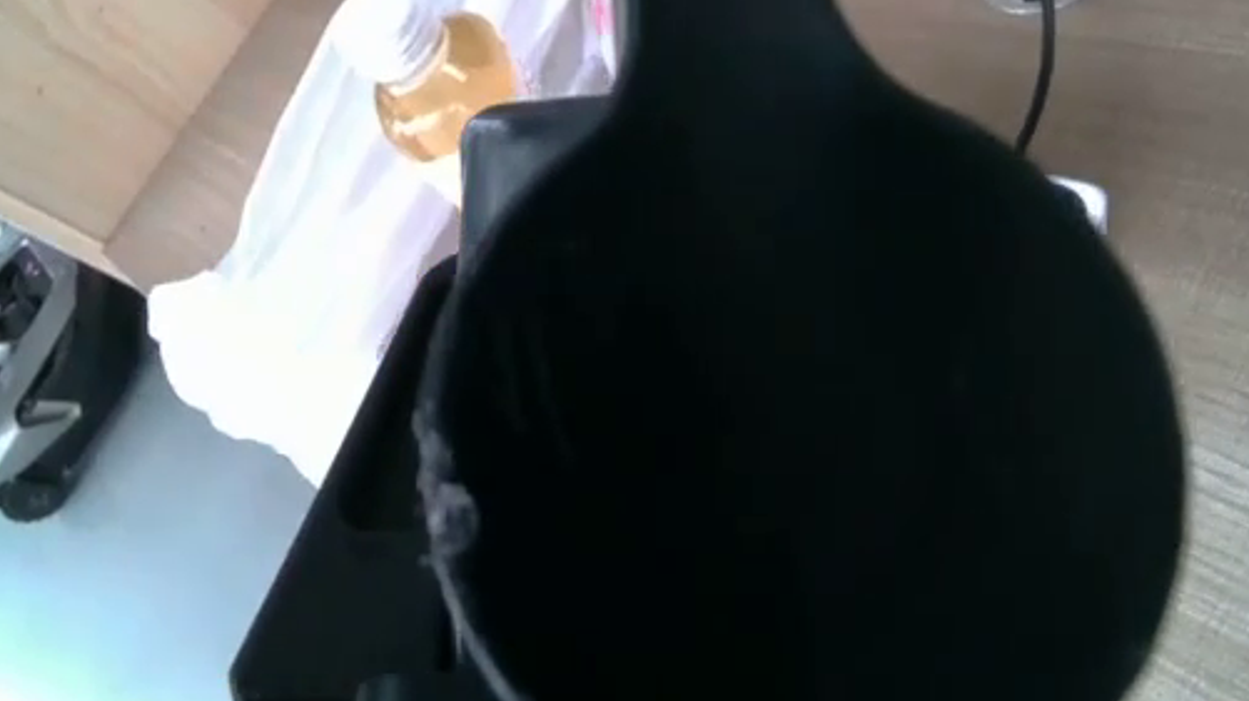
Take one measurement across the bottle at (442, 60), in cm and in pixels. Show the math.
True size ≈ 6.0 cm
Opposite edges: (379, 123), (482, 21)
Size in pixels = √((482 - 379)² + (123 - 21)²) = 145 px
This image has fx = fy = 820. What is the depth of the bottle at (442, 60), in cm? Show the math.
Depth = focal length × true size / size in pixels = 820 × 6.0 / 145 = 33.9 cm
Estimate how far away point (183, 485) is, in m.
1.56
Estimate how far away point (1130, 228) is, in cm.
31.5
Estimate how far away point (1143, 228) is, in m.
0.31
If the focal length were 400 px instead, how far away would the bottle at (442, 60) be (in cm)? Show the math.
Depth = focal length × true size / size in pixels = 400 × 6.0 / 145 = 16.6 cm
